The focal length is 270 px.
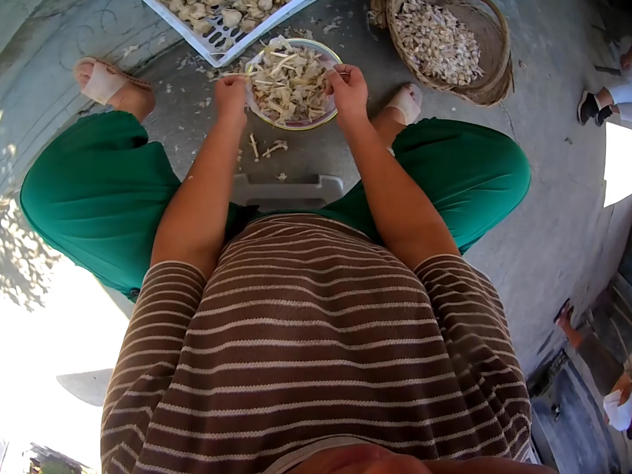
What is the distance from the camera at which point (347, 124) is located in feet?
1.326

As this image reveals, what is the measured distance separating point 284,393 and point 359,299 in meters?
0.100

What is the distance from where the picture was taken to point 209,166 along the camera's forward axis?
34.0 centimetres

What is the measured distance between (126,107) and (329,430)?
2.171ft

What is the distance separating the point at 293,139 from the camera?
74.7 centimetres

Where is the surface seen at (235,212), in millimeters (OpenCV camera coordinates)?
(-135, -41, 444)

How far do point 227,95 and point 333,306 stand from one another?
37.2 cm

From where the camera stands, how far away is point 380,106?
2.357 feet

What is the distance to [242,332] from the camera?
0.187m

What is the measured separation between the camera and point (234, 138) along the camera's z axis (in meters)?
0.379

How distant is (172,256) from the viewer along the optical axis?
11.40 inches

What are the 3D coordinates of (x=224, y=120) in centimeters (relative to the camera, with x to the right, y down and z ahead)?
(-13.4, -17.9, 36.7)

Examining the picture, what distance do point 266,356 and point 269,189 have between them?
56.9 cm

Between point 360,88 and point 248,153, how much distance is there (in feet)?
1.361

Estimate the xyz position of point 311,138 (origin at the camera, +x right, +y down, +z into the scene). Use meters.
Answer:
(-0.010, -0.289, 0.769)

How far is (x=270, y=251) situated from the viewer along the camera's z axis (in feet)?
0.905

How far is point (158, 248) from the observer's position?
11.42 inches

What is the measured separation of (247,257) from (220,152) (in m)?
0.179
